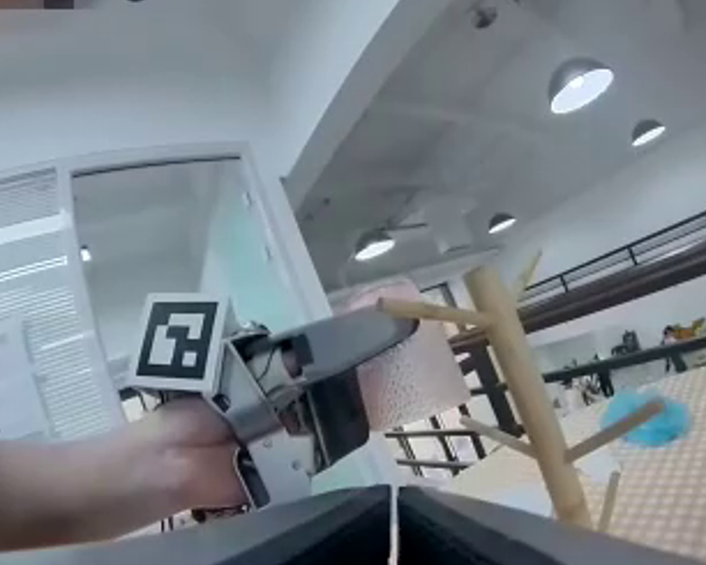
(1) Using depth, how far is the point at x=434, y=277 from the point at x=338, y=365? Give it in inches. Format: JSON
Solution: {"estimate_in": 270.0}
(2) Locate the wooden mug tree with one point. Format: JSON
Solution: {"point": [517, 367]}
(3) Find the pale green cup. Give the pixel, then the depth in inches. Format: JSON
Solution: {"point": null, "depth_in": null}
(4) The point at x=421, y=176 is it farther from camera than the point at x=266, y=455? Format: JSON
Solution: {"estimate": true}
